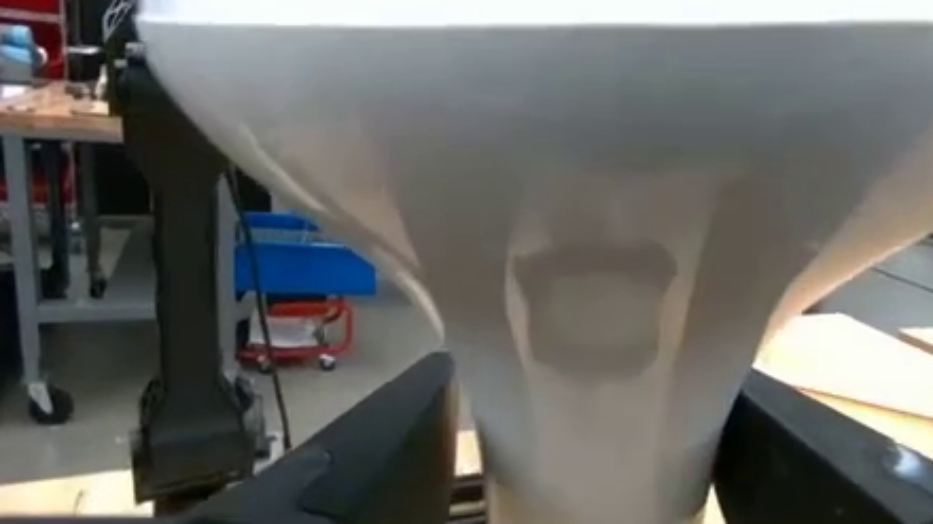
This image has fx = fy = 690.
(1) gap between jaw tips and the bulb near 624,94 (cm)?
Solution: 7 centimetres.
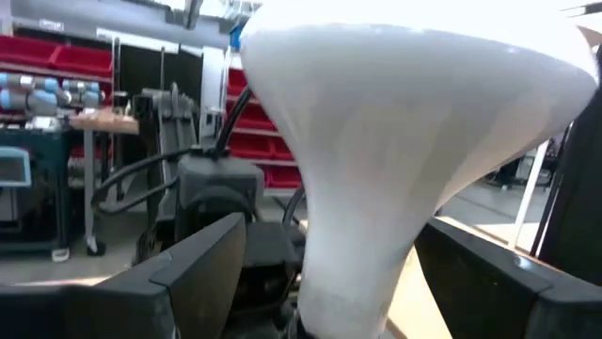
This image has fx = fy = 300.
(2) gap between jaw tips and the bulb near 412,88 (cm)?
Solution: 6 centimetres.
